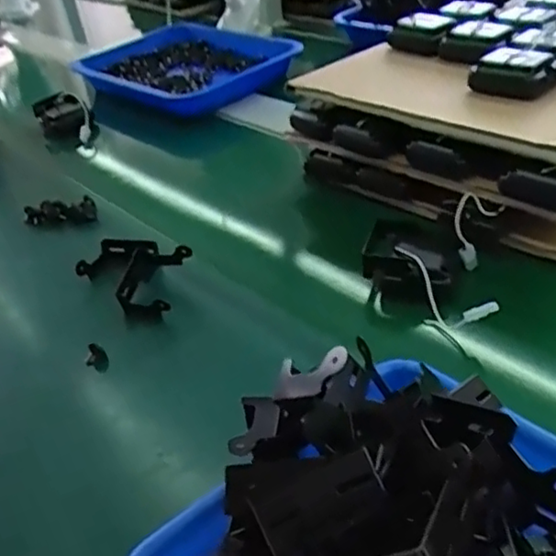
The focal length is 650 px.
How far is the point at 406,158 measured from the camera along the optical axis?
644 mm

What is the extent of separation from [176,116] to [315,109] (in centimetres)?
37.5

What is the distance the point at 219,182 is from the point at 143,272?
2.135 feet

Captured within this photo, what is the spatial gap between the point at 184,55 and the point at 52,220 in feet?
1.820

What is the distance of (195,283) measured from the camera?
70.8cm

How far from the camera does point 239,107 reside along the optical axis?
1026mm

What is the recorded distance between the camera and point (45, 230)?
0.781m

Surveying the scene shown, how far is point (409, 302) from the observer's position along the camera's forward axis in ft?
1.891

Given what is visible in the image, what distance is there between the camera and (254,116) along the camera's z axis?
3.399 feet

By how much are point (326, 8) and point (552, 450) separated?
1.111m

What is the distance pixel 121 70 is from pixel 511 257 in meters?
0.884

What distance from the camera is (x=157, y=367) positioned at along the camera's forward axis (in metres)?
0.554

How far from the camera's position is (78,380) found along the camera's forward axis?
0.566m

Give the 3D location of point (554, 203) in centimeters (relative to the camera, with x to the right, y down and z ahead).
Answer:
(23.2, -6.3, 54.4)

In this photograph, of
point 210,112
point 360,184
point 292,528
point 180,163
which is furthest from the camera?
point 180,163

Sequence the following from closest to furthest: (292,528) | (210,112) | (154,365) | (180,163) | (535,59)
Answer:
(292,528)
(154,365)
(535,59)
(210,112)
(180,163)

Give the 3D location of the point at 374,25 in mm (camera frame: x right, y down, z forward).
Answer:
(165, -432, 1112)

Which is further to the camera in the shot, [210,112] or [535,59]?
[210,112]

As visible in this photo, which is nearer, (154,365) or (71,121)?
(154,365)

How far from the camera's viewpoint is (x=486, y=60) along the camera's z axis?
0.629m

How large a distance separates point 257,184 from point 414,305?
2.397ft

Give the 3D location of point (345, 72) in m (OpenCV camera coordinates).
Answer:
(0.078, -0.237, 0.753)
